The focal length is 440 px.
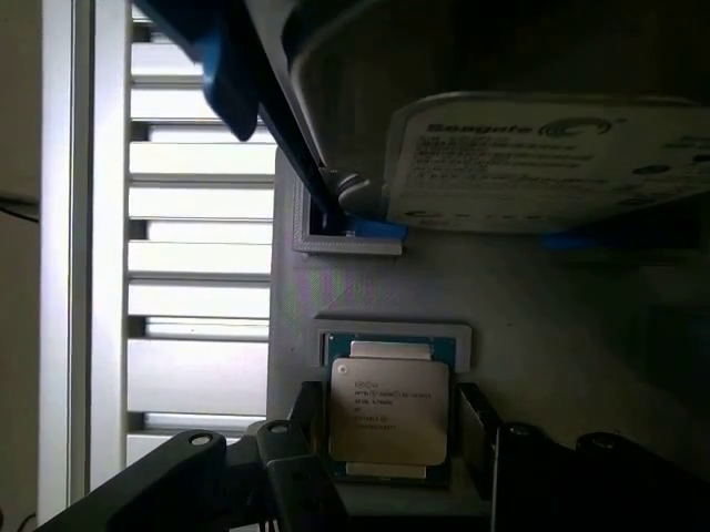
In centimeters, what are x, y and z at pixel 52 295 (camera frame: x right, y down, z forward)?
(-12.3, 1.0, 17.6)

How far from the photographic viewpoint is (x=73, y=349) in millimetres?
179

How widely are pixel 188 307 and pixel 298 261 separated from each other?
0.168 ft

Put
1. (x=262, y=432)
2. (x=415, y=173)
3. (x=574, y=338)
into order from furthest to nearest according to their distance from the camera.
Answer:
(x=574, y=338), (x=262, y=432), (x=415, y=173)

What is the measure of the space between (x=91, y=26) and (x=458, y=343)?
7.68 inches

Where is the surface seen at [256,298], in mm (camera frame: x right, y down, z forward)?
(-39, 11, 175)

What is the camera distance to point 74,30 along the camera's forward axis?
177mm

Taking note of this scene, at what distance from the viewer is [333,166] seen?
0.075 meters

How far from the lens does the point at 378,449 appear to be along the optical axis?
152 millimetres

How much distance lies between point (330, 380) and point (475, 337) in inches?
2.25

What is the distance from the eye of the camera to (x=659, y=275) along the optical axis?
16.2 centimetres

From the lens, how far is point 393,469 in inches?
6.06

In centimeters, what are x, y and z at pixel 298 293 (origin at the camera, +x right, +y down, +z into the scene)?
(-2.1, 0.8, 16.7)

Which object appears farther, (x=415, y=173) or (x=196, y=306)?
(x=196, y=306)

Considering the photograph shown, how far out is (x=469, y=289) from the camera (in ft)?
0.542

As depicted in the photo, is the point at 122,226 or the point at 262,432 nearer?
the point at 262,432

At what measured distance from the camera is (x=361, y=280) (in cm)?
16.6

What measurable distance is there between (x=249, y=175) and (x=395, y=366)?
0.307 ft

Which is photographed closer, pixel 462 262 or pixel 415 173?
pixel 415 173

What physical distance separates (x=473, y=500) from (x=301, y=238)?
0.375ft

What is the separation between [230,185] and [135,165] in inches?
1.59

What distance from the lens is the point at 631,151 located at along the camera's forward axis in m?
0.061

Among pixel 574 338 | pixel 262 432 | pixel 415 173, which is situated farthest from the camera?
pixel 574 338
